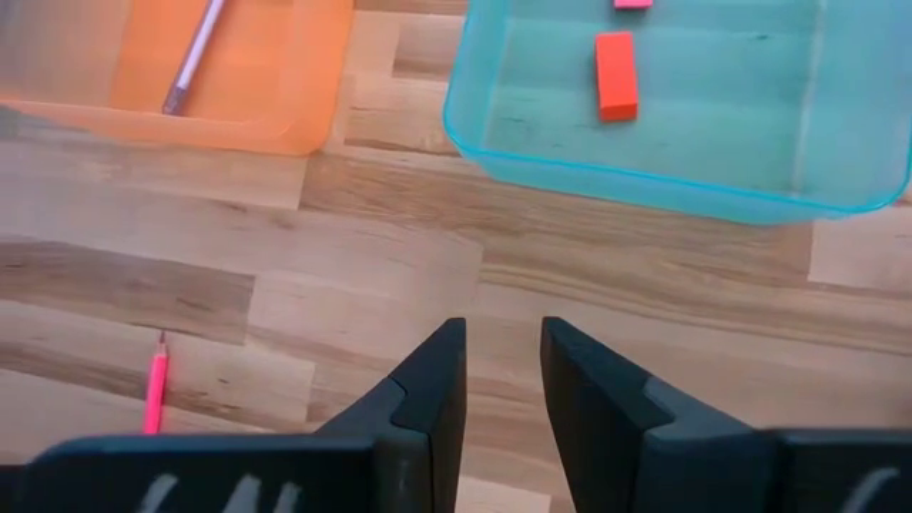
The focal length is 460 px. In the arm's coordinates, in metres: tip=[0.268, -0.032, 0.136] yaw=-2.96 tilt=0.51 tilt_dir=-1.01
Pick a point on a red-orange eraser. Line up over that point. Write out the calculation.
Red-orange eraser: pixel (614, 74)
Where the gripper would land: (541, 321)
Gap right in the picture ≈ 0.043 m
Gap up in the picture ≈ 0.136 m
Picture right, in the arm's axes = (cos(yaw), sin(yaw)) = (cos(-2.96), sin(-2.96)) = (-0.984, -0.181)
Picture up, in the arm's axes = (-sin(yaw), cos(yaw)) = (0.181, -0.984)
Move = gap right · picture right + gap up · picture up = 0.043 · (-0.984, -0.181) + 0.136 · (0.181, -0.984) = (-0.018, -0.142) m
Target = tip + move = (0.268, -0.032) + (-0.018, -0.142) = (0.250, -0.174) m
Length of the move = √((-0.018)² + (-0.142)²) = 0.143 m
Lined up already (within 0.02 m)? 0.143 ≥ 0.02, so no
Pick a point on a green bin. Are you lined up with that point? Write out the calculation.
Green bin: pixel (670, 106)
Where the gripper would land: (541, 321)
Gap right in the picture ≈ 0.074 m
Gap up in the picture ≈ 0.121 m
Picture right, in the arm's axes = (cos(yaw), sin(yaw)) = (cos(-2.96), sin(-2.96)) = (-0.984, -0.181)
Picture up, in the arm's axes = (-sin(yaw), cos(yaw)) = (0.181, -0.984)
Move = gap right · picture right + gap up · picture up = 0.074 · (-0.984, -0.181) + 0.121 · (0.181, -0.984) = (-0.051, -0.132) m
Target = tip + move = (0.268, -0.032) + (-0.051, -0.132) = (0.217, -0.164) m
Length of the move = √((-0.051)² + (-0.132)²) = 0.142 m
Lined up (within 0.02 m)? 0.142 ≥ 0.02, so no
